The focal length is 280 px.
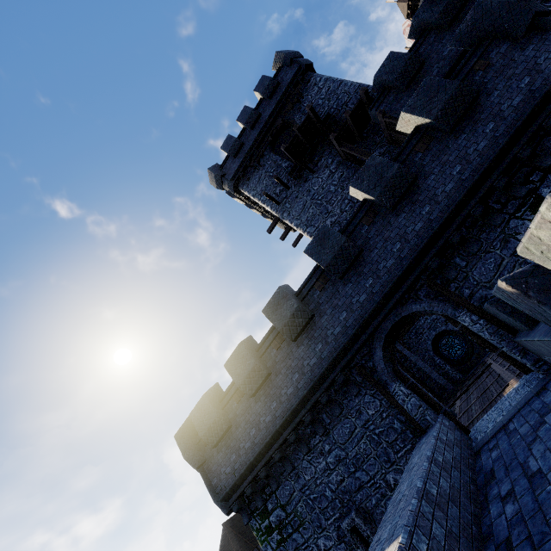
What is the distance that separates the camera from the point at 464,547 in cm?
372

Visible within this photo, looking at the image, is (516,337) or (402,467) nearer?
(516,337)

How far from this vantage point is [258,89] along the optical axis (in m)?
21.3

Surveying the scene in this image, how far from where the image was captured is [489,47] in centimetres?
900

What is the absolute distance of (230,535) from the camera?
4212 cm

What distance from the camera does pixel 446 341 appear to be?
80.3 feet

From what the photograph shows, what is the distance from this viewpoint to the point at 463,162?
8.77m

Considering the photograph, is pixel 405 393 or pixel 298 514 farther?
pixel 298 514

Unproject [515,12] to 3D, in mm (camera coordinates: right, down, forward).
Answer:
(7296, -8003, 8383)

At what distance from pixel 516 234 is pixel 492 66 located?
5.57 m

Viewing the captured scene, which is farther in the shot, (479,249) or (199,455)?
(199,455)

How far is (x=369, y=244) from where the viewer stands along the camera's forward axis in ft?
32.6

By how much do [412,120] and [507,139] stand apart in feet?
9.62

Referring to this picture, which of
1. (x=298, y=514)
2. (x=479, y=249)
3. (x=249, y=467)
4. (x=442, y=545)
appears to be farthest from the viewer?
(x=249, y=467)

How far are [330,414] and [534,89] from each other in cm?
1210

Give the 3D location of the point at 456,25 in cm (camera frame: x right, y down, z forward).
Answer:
(823, -1135, 1251)

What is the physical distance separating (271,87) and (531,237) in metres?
23.2

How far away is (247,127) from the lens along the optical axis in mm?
21781

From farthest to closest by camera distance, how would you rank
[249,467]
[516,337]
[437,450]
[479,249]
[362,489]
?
[249,467], [362,489], [479,249], [516,337], [437,450]

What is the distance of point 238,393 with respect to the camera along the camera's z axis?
464 inches

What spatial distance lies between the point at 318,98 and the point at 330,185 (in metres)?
6.90

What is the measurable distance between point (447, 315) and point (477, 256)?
212cm

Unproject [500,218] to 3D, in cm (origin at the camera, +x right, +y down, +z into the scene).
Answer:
(670, -170, 820)
